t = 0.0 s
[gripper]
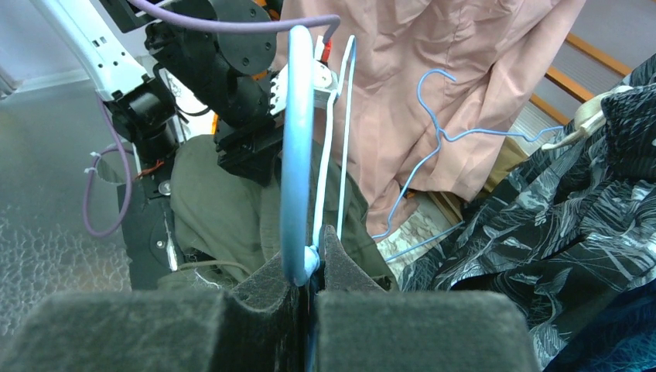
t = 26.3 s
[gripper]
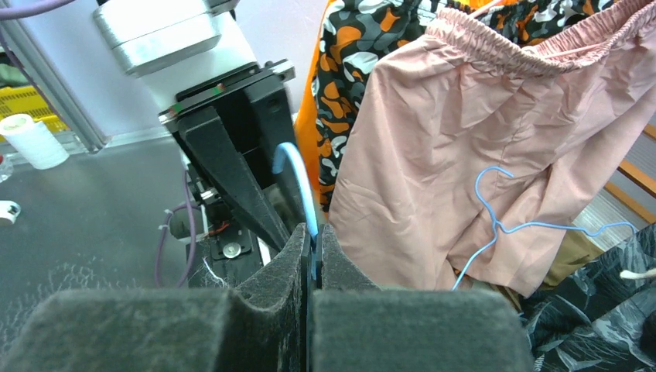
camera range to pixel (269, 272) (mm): 91
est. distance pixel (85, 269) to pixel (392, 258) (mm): 511
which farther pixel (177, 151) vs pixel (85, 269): pixel (177, 151)
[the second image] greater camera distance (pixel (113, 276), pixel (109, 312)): pixel (113, 276)
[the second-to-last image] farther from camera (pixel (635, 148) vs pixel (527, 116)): pixel (527, 116)
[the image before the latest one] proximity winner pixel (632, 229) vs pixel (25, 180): pixel (632, 229)
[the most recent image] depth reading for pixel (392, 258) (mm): 489
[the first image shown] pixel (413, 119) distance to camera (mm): 512
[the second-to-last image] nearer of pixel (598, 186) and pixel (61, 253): pixel (598, 186)
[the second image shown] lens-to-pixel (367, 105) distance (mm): 367
